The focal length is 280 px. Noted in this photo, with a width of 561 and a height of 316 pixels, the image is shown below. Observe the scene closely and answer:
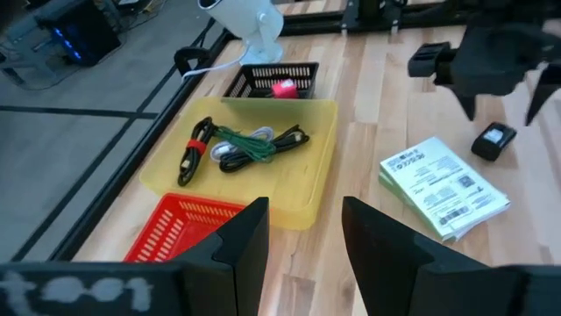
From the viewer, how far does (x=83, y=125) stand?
216.5cm

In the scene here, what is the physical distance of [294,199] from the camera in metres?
0.398

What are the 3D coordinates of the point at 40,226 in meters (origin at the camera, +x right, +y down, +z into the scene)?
(-1.368, 0.370, 1.587)

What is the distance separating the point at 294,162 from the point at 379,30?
0.400 metres

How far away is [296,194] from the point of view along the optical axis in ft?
1.322

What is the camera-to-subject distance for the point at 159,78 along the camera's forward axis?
7.808 feet

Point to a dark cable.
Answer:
(194, 150)

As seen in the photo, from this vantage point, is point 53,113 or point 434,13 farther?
point 53,113

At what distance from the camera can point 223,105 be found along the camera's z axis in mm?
487

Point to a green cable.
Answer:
[250, 147]

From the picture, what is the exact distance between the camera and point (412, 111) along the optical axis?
460mm

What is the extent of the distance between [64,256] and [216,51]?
0.533 metres

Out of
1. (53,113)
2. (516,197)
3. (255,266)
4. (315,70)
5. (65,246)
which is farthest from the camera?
(53,113)

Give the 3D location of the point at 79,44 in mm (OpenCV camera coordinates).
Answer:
(-1914, -1092, 2641)

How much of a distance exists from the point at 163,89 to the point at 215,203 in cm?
218.6

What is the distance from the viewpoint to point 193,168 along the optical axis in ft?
1.440

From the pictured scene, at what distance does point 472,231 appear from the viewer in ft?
1.060

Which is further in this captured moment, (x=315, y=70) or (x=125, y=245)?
(x=315, y=70)

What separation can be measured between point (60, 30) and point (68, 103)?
662 mm
